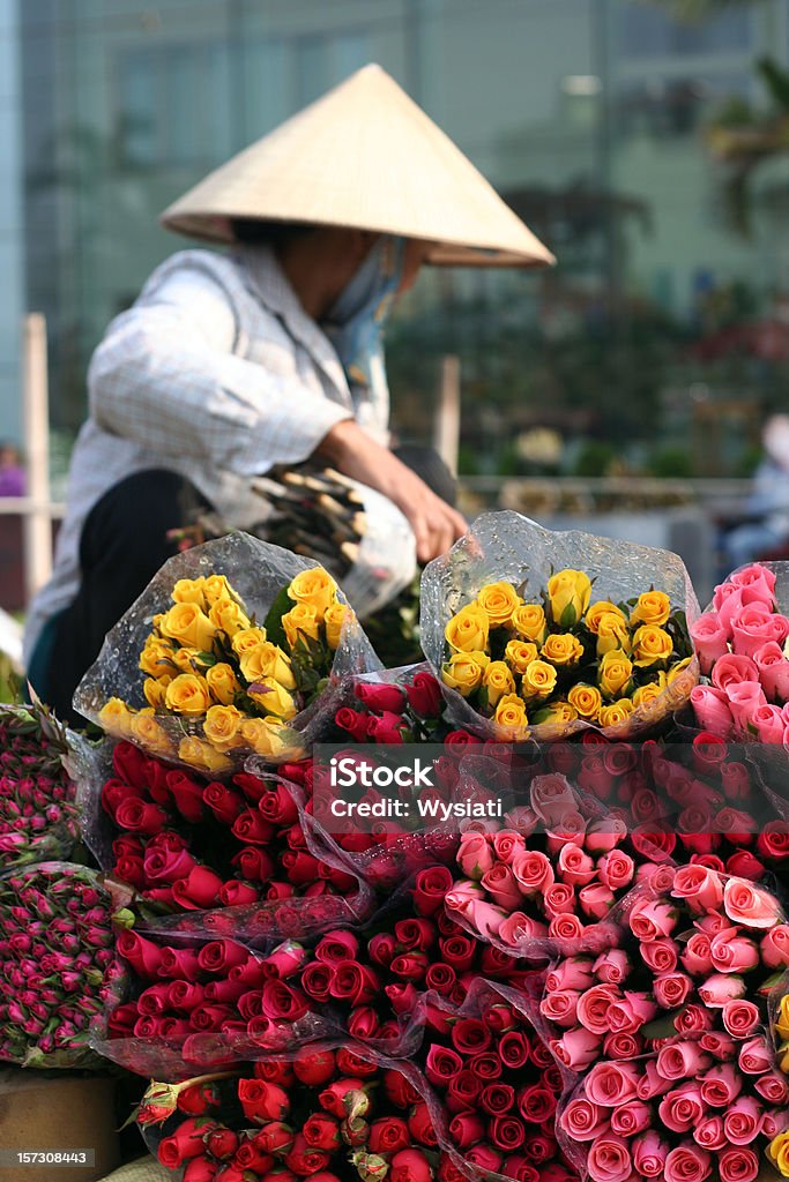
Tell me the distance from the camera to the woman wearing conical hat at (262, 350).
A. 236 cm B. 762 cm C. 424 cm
A
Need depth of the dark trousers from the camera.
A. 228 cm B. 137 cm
A
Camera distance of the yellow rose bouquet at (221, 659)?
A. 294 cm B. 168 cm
B
